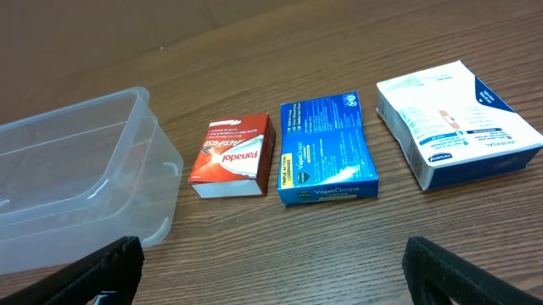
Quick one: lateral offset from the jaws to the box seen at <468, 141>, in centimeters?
right by 14.7
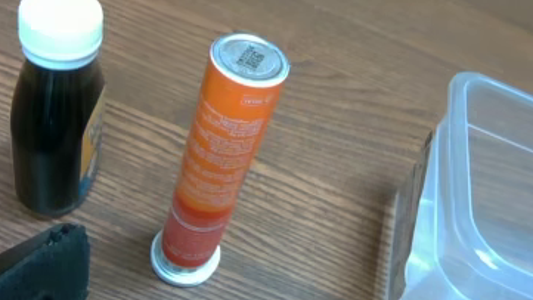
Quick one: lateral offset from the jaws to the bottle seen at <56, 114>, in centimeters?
left by 10.4
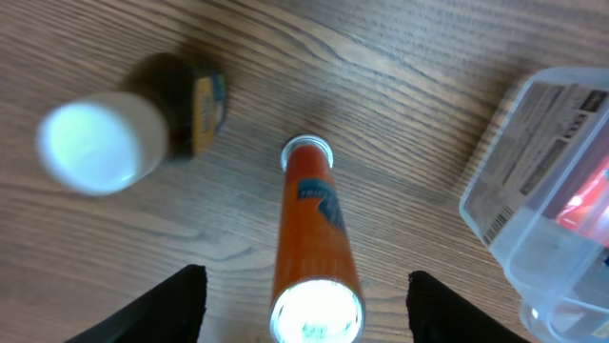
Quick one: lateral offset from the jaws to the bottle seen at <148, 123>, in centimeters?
left by 5.0
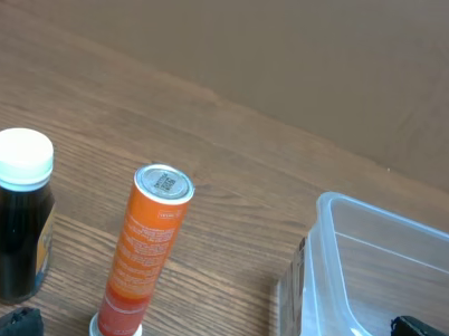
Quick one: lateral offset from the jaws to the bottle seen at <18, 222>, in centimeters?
left by 10.4
